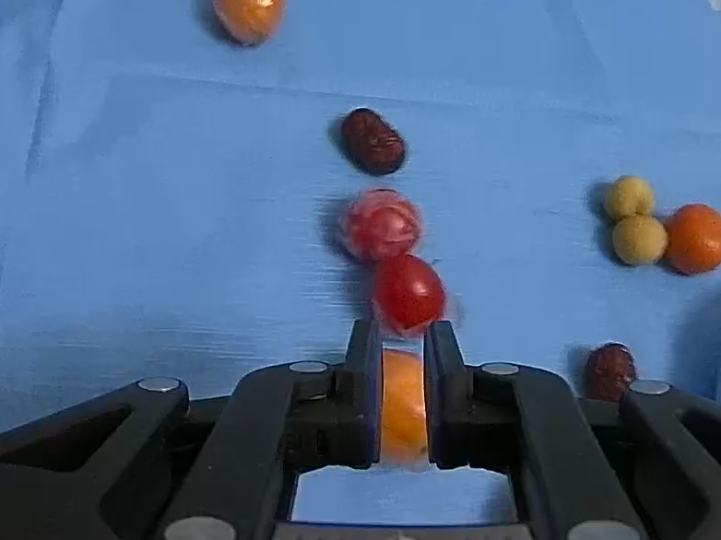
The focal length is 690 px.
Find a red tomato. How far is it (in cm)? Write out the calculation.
Pixel: (407, 292)
Opposite edges: (376, 310), (439, 278)
Size in pixels = sqrt((439 - 376)^2 + (310 - 278)^2) = 71 px
Physical size ≈ 2.7 cm
Depth = focal length * physical size / size in pixels = 690 * 2.7 / 71 = 26.2 cm
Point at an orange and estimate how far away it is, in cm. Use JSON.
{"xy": [700, 238], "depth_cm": 33.8}
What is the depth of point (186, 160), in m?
0.291
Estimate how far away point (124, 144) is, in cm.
28.4
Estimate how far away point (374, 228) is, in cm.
27.6
